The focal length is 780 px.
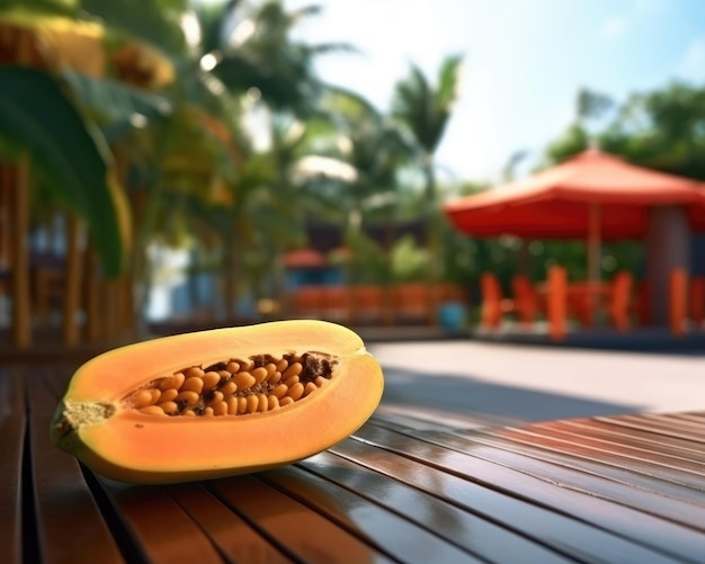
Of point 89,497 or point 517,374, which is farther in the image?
point 517,374

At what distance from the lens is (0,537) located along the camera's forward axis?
1.25 meters

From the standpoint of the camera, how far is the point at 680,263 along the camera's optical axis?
1171 centimetres

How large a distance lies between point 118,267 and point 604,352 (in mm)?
5981

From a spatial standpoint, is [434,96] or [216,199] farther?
[434,96]

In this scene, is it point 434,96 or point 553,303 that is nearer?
point 553,303

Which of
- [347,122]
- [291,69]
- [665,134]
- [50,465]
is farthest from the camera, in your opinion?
[665,134]

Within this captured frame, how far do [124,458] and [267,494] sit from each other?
0.29 meters

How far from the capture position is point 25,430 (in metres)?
2.53

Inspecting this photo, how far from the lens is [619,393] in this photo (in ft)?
16.5

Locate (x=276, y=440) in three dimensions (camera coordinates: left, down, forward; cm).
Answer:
(16, 33, 161)

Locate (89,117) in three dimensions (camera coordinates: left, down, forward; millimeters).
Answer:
(3189, -1994, 9414)

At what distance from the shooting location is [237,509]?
144cm

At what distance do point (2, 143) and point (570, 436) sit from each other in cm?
677

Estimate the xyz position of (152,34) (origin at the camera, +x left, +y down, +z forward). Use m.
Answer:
(2.28, -2.83, 8.86)

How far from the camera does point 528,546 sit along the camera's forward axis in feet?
3.87

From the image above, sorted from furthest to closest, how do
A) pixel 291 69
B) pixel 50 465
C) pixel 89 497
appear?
pixel 291 69
pixel 50 465
pixel 89 497

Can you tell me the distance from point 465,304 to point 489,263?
142 centimetres

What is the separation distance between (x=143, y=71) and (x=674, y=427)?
365 inches

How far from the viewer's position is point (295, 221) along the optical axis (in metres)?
17.4

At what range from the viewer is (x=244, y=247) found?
21.2m

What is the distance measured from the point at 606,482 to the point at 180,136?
396 inches

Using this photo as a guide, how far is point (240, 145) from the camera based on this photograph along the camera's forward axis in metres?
17.4
